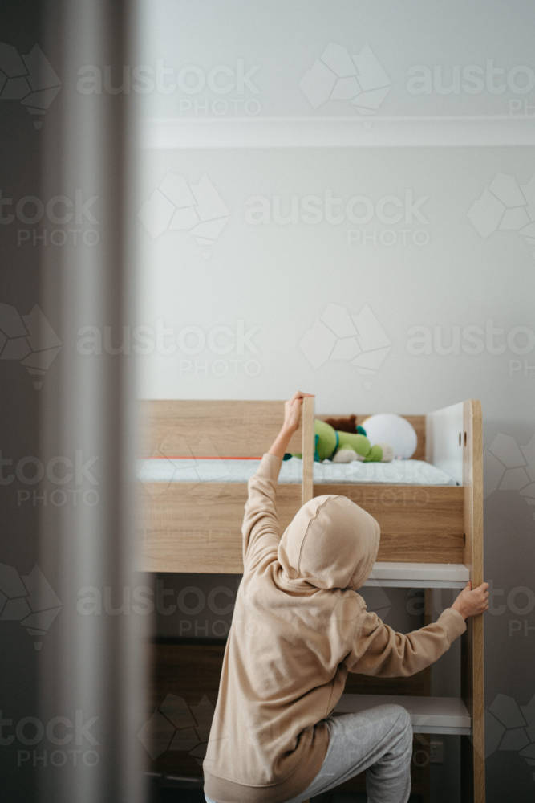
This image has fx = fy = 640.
Q1. What distance separates the white round cushion from the camera? Use metres. Reply in plain English.
A1. Approximately 2.47 m.

Q2. How far away from the viewer does the green stuffed toy sit? Use metres. Reply in plain English.
A2. 2.31 m.

Q3. Which sits closer to the camera, the upper bunk mattress or pixel <38, 228>, in this frame? Reply in plain English.
A3. The nearer one is pixel <38, 228>.

Q4. please estimate depth for pixel <85, 419>
Use metres. Reply in plain English.
A4. The depth is 0.81 m.

Q5. What distance is there between pixel <131, 406> and the white round cushion at <392, 433>? Use metres. Reply in plain English.
A5. My estimate is 1.77 m.

